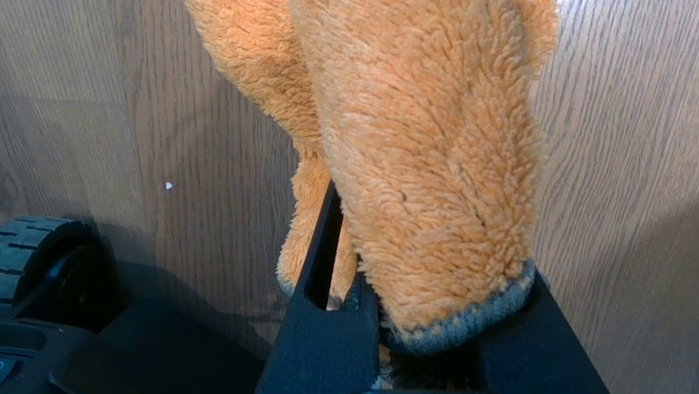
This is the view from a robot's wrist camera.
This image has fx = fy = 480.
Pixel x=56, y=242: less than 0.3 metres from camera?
No
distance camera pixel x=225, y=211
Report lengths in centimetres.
Approximately 49.5 centimetres
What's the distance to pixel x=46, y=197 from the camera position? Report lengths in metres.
Approximately 0.507 metres
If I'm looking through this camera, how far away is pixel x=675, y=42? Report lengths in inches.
Approximately 15.4 inches
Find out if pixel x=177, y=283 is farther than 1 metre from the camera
No
